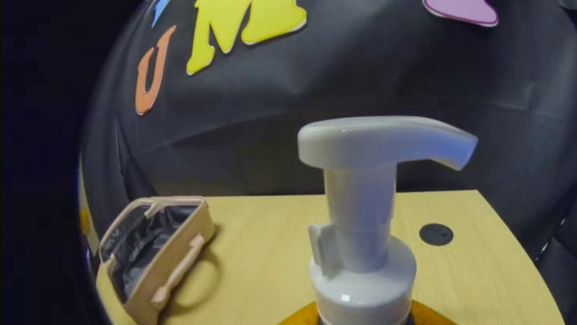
1. Could you estimate how far pixel 221,124 is from the camera? (Unit: inches) Digits only.
23.9
2. Say which is nearer to the lens: the wooden table seen at 485,293 or the suitcase seen at 157,255.
wooden table
3. Quick sanity check: the white pump bottle seen at 365,270 more than 7 inches out from the camera?
No.
